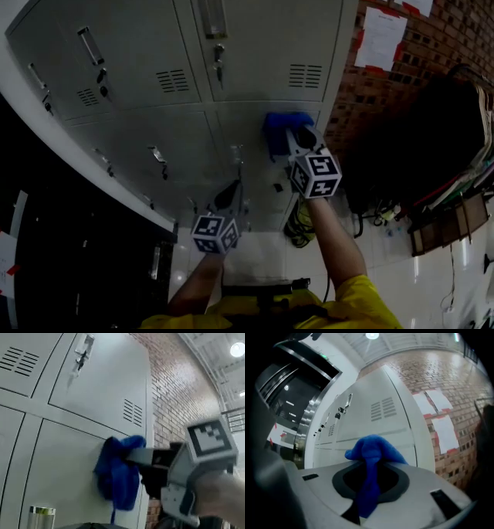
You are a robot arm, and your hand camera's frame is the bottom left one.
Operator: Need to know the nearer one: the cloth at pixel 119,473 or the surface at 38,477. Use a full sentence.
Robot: When the cloth at pixel 119,473 and the surface at 38,477 are compared by distance to the camera, the closer is the surface at 38,477.
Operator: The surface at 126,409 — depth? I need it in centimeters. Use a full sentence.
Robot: The camera is separated from the surface at 126,409 by 34.1 cm.
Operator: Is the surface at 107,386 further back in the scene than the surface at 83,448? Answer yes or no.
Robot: yes
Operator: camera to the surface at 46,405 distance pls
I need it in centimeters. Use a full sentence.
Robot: The camera is separated from the surface at 46,405 by 20.7 cm.
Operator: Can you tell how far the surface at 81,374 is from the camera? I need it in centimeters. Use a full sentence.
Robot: The camera is separated from the surface at 81,374 by 27.9 cm.
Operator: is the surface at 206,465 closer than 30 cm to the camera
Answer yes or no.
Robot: yes
